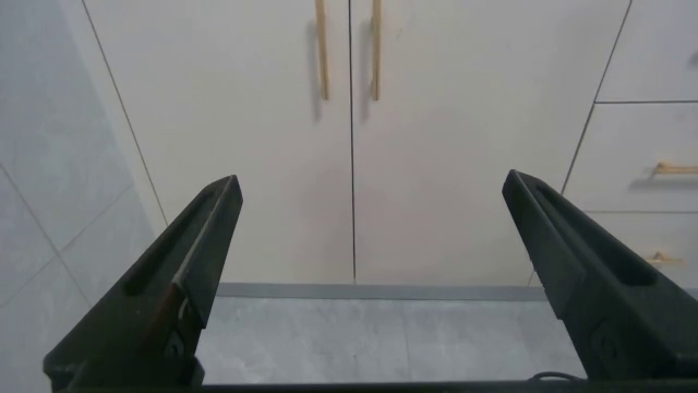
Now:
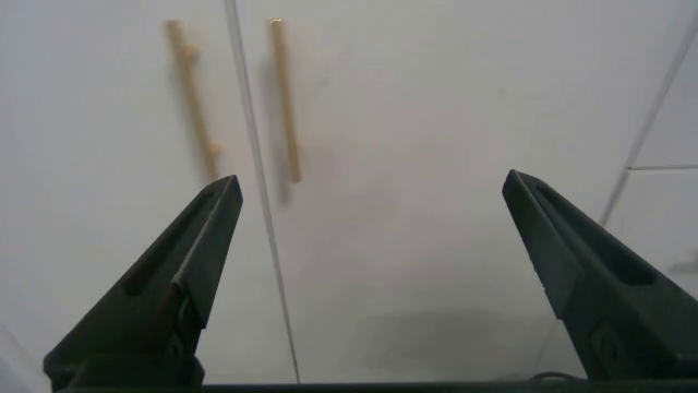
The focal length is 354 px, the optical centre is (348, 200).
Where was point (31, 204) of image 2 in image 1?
[215, 115]
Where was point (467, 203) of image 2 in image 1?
[481, 124]
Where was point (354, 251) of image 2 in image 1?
[407, 157]
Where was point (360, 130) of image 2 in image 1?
[419, 71]
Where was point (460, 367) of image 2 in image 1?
[475, 263]
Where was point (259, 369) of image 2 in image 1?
[329, 256]
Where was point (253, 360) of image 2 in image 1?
[327, 248]
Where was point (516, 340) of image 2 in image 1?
[516, 240]
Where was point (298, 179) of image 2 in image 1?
[379, 102]
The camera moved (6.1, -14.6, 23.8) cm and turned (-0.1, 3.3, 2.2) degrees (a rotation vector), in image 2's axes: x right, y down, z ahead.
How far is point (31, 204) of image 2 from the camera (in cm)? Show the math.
Match in image 1: (215, 115)
Lens distortion: too large to triangulate
Estimated depth ~ 37.0 cm
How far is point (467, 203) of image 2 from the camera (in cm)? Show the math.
Match in image 1: (481, 124)
Lens distortion: small
Corrected for the turn = (481, 124) rotated by (0.1, -3.3, -2.2) degrees = (455, 120)
Disparity in y = 120 - 203 = -83 px
Pixels from centre = 120 - 200 = -80 px
Depth = (focal length * move down - pixels from centre * move ahead) / disparity = (354 * (-14.6) - (-80) * 23.8) / (-83) = (-5168.4 - (-1904)) / (-83) = -3264.4 / (-83) = 39.3 cm
